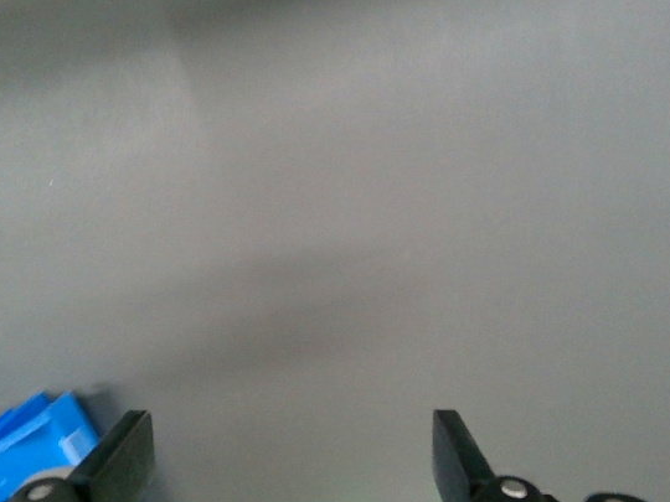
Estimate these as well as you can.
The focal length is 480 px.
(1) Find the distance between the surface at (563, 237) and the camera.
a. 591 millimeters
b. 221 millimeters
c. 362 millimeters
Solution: a. 591 millimeters
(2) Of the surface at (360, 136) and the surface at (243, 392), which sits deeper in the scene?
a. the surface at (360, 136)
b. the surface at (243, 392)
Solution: b. the surface at (243, 392)
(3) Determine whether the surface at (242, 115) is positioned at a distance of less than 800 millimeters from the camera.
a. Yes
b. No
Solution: a. Yes
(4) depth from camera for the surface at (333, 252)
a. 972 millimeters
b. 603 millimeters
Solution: b. 603 millimeters
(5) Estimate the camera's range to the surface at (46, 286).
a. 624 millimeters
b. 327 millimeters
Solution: a. 624 millimeters
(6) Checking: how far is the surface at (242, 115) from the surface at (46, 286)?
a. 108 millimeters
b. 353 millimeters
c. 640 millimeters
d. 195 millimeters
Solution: b. 353 millimeters
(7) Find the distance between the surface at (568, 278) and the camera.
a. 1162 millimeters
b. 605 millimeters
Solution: b. 605 millimeters
